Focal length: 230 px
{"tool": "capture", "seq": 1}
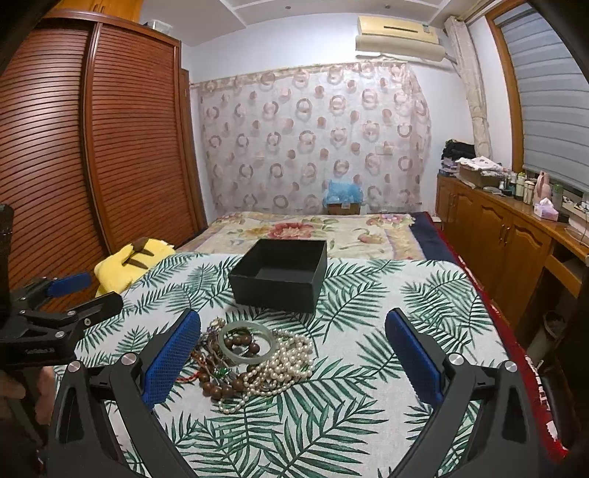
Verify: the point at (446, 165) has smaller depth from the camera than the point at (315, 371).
nope
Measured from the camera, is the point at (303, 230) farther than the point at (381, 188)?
nope
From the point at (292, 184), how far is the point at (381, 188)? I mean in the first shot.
about 0.88 meters
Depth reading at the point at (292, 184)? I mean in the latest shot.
about 2.19 meters
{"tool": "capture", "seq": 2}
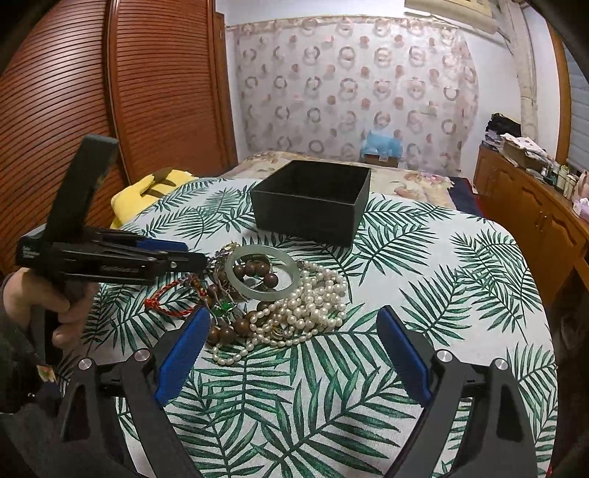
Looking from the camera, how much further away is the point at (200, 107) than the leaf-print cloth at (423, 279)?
about 0.82 meters
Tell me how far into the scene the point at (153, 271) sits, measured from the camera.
about 0.14 meters
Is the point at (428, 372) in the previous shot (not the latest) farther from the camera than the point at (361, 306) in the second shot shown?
nope
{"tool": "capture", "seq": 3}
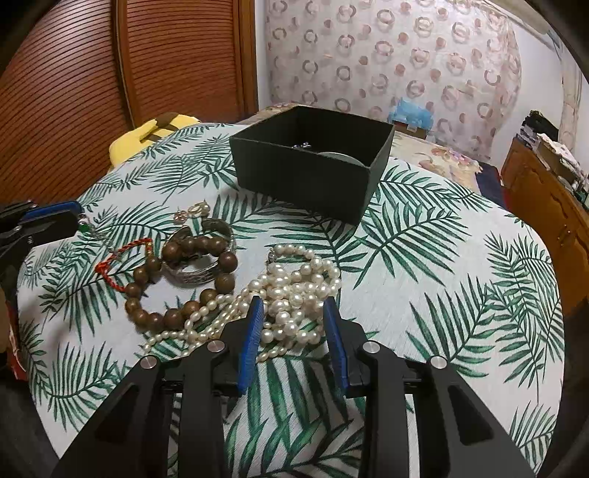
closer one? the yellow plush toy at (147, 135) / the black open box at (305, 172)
the black open box
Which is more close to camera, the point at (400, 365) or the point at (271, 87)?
the point at (400, 365)
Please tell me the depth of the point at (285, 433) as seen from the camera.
about 0.09 meters
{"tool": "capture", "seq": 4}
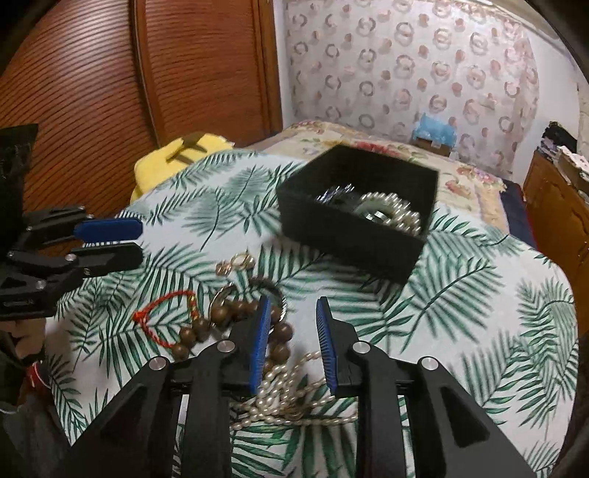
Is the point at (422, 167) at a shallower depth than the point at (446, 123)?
yep
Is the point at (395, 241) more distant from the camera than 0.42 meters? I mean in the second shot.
nope
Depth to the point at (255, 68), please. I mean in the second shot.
about 1.70 meters
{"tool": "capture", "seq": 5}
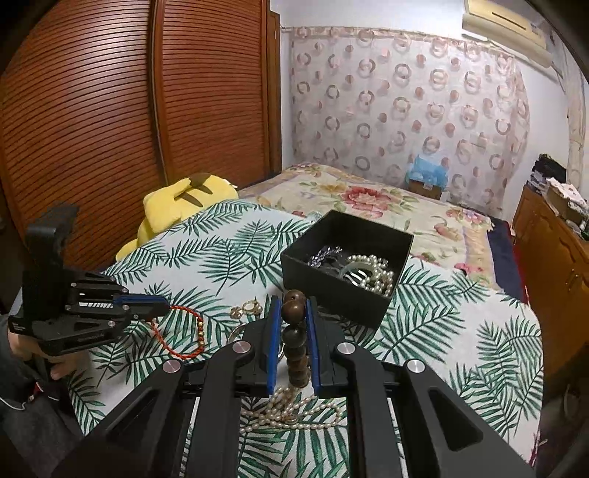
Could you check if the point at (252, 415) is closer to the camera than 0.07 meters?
nope
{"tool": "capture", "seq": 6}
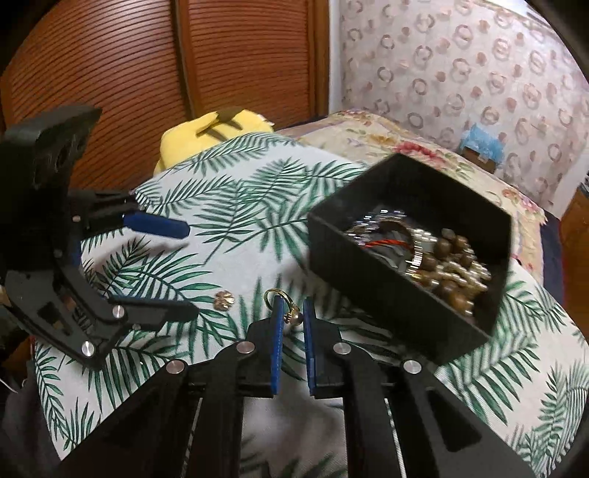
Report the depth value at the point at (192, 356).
about 0.13 meters
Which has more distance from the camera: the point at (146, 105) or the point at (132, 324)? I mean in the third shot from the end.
the point at (146, 105)
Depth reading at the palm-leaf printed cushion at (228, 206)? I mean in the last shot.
about 0.23 meters
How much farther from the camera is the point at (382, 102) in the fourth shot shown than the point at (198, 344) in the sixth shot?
1.42 meters
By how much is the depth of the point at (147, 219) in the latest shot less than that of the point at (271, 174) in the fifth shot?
1.28 meters
